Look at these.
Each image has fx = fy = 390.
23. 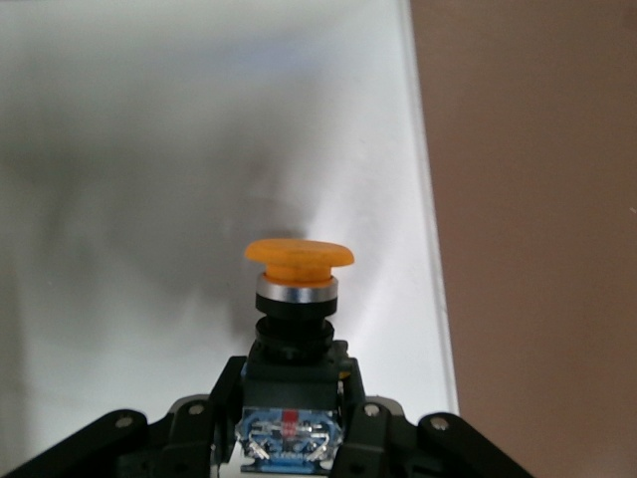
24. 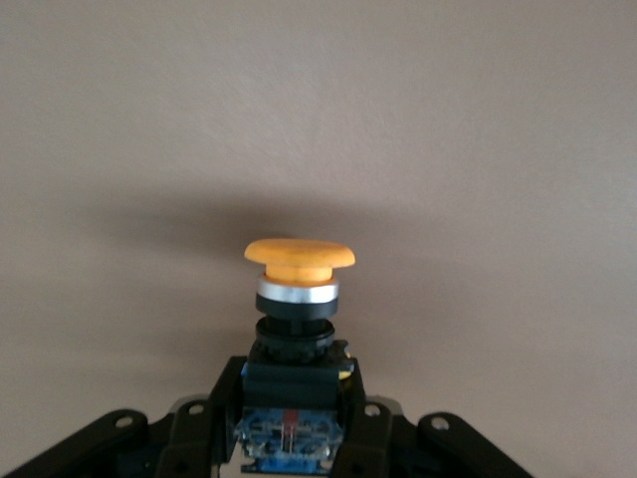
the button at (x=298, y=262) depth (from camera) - 14.0 cm
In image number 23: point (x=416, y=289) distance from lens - 20.6 cm
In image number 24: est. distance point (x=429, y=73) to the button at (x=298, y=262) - 13.1 cm
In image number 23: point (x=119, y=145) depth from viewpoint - 18.2 cm
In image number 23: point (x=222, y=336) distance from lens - 19.3 cm
